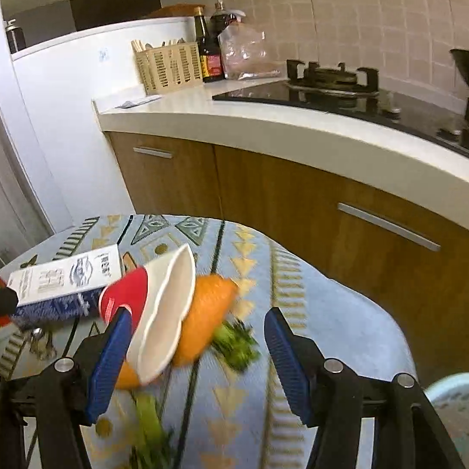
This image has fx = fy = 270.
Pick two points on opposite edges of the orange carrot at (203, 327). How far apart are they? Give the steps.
True span ≈ 6.8 cm
Edges: (193, 361), (220, 276)
Span in pixels = sqrt((220 - 193)^2 + (361 - 276)^2) = 89 px
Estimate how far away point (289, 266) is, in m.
0.256
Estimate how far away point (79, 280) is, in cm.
22.7
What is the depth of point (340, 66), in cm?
46.6
